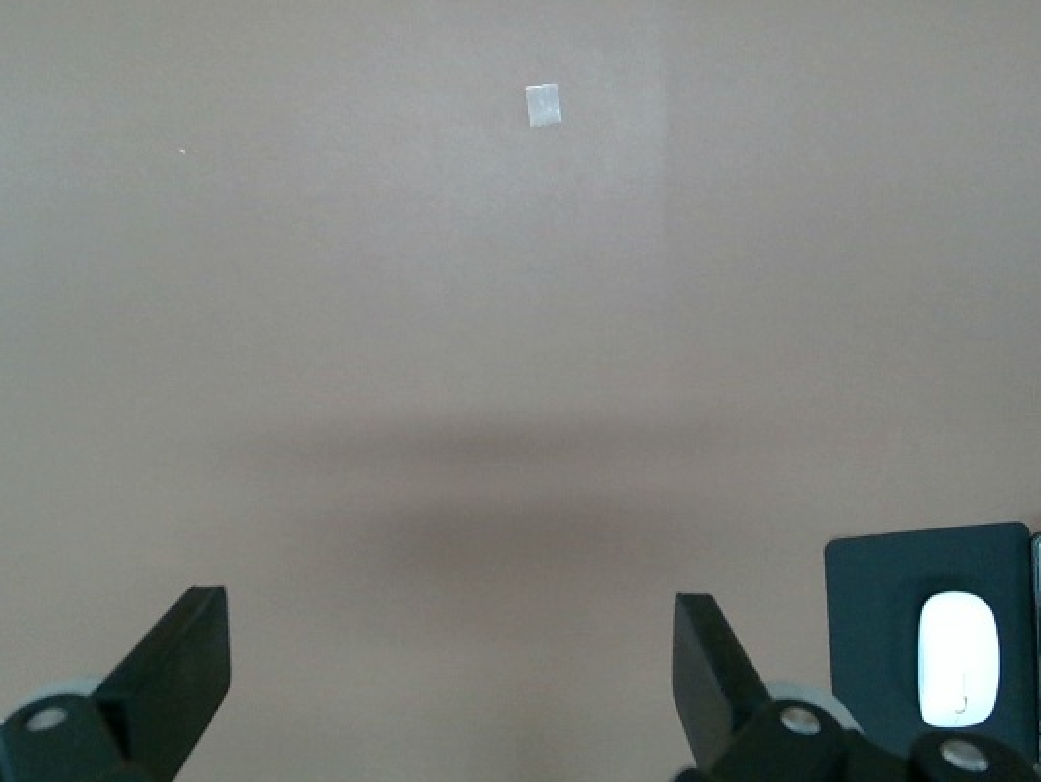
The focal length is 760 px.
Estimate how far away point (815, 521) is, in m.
0.590
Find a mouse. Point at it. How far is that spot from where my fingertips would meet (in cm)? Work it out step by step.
Where the fingertips would meet: pixel (453, 608), depth ≈ 16.4 cm
Mouse: pixel (960, 658), depth ≈ 57.9 cm
Ahead = object depth − fingertip depth = 57.9 − 16.4 = 41.5 cm
Right of the fingertips ≈ 36.5 cm
Down from the fingertips ≈ 19.7 cm
Straight-line distance = √(ahead² + right² + down²) = √(41.5² + 36.5² + 19.7²) = 58.7 cm
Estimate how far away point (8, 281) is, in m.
0.588
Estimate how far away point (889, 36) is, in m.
0.554
